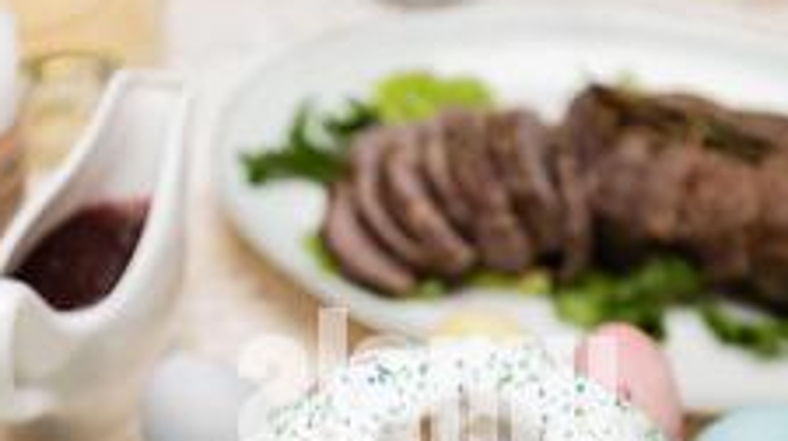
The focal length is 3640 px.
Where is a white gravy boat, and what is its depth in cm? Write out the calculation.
Position in the image: (117, 323)
Opposite edges: (15, 421), (173, 78)
Apparent size = √((173 - 15)² + (421 - 78)²) = 378 px
True size ≈ 13.2 cm
Distance from the camera = focal length · true size / apparent size = 3640 · 13.2 / 378 = 127.1 cm
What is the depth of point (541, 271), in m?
1.40
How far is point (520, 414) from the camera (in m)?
1.11
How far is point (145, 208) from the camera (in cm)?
132.0
